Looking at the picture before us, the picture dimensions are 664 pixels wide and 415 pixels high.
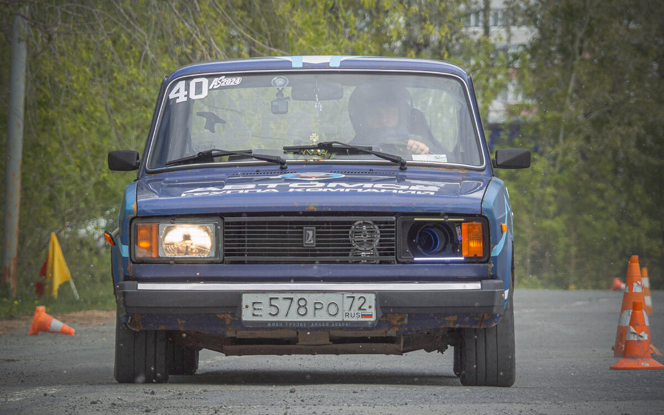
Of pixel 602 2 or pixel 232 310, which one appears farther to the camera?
pixel 602 2

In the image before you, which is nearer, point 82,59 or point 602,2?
point 82,59

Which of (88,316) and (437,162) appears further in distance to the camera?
(88,316)

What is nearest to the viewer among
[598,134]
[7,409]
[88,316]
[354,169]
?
[7,409]

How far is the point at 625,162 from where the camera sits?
54875 mm

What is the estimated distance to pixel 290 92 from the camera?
12875 millimetres

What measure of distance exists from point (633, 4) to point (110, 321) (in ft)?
113

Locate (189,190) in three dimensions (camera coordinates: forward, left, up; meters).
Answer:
(11.01, 0.77, 0.09)

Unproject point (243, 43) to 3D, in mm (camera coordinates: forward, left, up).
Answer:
(29234, 1266, 2345)

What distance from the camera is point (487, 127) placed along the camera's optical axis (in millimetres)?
64437

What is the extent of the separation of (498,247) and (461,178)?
1.10m

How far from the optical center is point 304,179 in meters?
11.2

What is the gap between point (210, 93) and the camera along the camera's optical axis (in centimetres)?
1308

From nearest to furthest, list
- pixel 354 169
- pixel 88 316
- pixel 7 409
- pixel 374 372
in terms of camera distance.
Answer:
pixel 7 409 < pixel 354 169 < pixel 374 372 < pixel 88 316

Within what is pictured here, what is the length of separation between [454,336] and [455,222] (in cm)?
170

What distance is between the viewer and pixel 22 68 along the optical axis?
3222cm

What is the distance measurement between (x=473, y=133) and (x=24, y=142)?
936 inches

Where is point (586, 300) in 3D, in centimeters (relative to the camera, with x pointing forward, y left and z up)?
(3369, -421, -153)

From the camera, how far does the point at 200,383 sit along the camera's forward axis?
12.6 m

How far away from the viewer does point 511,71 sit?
59656mm

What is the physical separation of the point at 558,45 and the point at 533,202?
7127 mm

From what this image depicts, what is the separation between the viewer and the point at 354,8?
119 feet

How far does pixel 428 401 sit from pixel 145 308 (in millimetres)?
1552
